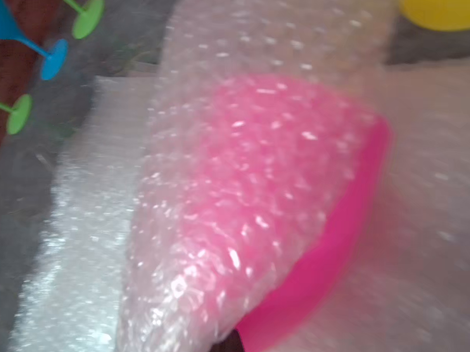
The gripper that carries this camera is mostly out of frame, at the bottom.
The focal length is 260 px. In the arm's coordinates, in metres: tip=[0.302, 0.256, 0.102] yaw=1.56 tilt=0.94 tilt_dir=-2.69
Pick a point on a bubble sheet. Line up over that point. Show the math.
Bubble sheet: pixel (63, 335)
Spot straight below the gripper: (283, 332)
Error right in the picture ≈ -0.186 m
Error up in the picture ≈ -0.011 m
Picture right, in the arm's axes = (cos(yaw), sin(yaw)) = (cos(1.56), sin(1.56)) = (0.011, 1.000)
Picture up, in the arm's axes = (-sin(yaw), cos(yaw)) = (-1.000, 0.011)
Move = error right × picture right + error up × picture up = -0.186 × (0.011, 1.000) + (-0.011) × (-1.000, 0.011) = (0.009, -0.186) m
New position = tip + move = (0.302, 0.256) + (0.009, -0.186) = (0.311, 0.070) m
Length of the move = √(0.009² + (-0.186)²) = 0.186 m
Lined up before the move (within 0.02 m)? 0.186 ≥ 0.02, so no
